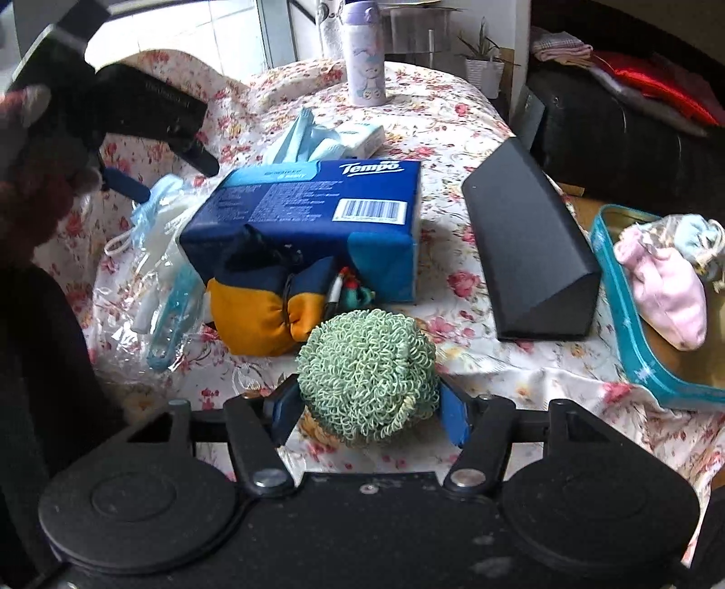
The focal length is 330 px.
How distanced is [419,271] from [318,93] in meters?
0.512

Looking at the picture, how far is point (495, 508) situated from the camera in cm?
4.7

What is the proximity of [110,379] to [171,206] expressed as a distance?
0.481 ft

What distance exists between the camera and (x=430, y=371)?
4.63 inches

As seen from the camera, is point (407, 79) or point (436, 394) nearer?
point (436, 394)

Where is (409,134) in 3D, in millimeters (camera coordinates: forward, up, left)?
(377, 202, -48)

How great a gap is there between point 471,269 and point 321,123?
13.42 inches

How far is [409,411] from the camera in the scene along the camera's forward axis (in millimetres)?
107

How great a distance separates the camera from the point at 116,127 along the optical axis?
5.33 inches

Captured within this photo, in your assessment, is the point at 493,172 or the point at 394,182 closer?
the point at 394,182

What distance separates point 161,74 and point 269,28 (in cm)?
100.7

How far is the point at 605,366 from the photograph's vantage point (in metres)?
0.169

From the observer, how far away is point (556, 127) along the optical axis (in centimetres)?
76.6

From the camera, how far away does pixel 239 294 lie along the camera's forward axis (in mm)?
167

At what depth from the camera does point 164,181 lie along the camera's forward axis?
0.273 metres

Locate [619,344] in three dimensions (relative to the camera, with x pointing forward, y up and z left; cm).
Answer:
(17.9, -3.1, -16.6)

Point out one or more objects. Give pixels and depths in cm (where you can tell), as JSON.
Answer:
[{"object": "tissue pack", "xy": [317, 209], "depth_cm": 18.3}, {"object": "dark case", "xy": [530, 245], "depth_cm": 17.6}, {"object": "plastic bag", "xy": [154, 272], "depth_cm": 21.5}, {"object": "teal-rimmed tray", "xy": [635, 358], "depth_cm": 15.9}, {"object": "green looped scrubber ball", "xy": [367, 381], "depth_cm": 11.2}, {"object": "pink drawstring pouch", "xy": [666, 290]}]

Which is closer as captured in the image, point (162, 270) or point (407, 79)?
point (162, 270)
